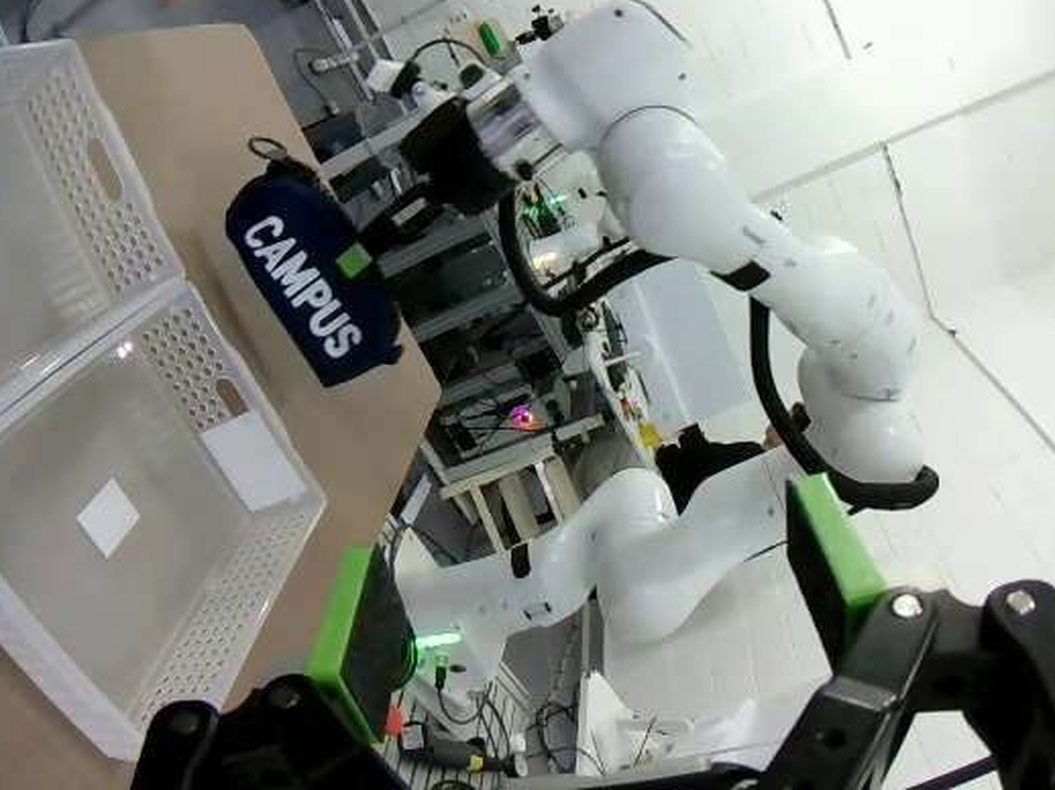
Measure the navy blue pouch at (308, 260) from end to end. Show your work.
Actual span ≈ 20.5 cm
Opposite edges: (254, 179), (377, 364)
Apparent span = √((377 − 254)² + (364 − 179)²) = 222 px
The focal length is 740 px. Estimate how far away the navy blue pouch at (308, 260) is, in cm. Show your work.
Depth = focal length × actual span ÷ apparent span = 740 × 20.5 ÷ 222 = 68.3 cm
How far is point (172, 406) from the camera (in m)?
0.533
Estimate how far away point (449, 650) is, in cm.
90.5
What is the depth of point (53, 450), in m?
0.402
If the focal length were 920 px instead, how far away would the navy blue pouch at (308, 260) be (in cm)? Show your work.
Depth = focal length × actual span ÷ apparent span = 920 × 20.5 ÷ 222 = 85.0 cm
